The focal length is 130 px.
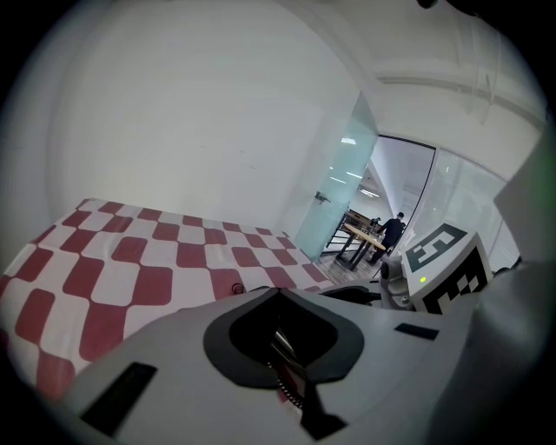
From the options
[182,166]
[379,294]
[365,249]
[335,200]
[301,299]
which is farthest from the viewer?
[365,249]

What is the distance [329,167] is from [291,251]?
1.152 metres

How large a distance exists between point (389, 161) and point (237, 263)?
11.120ft

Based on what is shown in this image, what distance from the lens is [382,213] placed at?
383.0 cm

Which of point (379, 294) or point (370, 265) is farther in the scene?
point (370, 265)

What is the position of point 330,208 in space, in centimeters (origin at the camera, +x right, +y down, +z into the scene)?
(67.6, -19.5, 159.6)

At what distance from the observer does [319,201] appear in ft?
4.597

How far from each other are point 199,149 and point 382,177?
3613 millimetres

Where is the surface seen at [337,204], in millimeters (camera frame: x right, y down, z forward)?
(801, -251, 1651)

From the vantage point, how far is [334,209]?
1662 millimetres

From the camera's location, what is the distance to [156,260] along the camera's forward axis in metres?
0.202

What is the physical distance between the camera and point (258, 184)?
1069 millimetres

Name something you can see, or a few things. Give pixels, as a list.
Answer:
- coiled cord [288,391]
- person [393,230]

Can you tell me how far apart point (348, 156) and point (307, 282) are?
1576mm

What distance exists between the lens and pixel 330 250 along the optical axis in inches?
105.91

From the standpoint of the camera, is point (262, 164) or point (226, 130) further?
point (262, 164)

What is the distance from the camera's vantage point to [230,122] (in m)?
0.728

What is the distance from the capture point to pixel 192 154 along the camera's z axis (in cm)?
70.6
